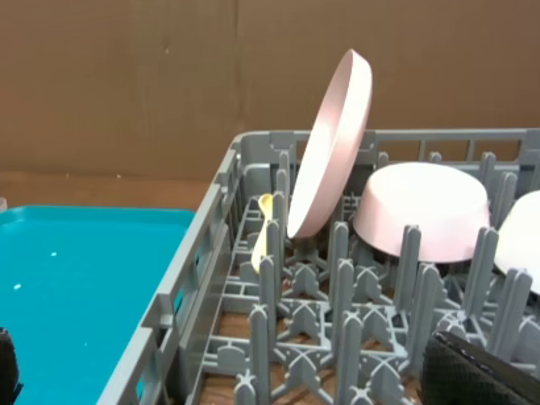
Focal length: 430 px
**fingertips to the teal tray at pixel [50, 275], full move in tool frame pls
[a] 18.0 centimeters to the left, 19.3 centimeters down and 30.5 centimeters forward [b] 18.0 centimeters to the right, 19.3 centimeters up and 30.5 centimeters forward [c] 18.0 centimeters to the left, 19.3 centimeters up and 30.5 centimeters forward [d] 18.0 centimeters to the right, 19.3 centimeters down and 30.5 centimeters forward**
a

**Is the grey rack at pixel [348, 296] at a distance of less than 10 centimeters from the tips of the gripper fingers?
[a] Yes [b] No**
b

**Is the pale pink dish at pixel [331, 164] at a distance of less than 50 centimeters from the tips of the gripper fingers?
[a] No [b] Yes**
b

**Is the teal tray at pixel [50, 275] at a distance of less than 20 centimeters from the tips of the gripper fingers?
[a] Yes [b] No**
b

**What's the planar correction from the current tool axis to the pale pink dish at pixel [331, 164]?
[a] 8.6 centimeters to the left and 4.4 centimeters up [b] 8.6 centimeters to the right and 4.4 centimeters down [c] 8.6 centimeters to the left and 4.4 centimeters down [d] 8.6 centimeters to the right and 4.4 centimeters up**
b

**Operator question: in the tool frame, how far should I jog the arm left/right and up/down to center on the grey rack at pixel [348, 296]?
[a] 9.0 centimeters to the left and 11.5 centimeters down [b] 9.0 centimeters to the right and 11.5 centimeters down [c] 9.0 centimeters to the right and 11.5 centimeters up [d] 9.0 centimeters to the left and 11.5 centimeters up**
b

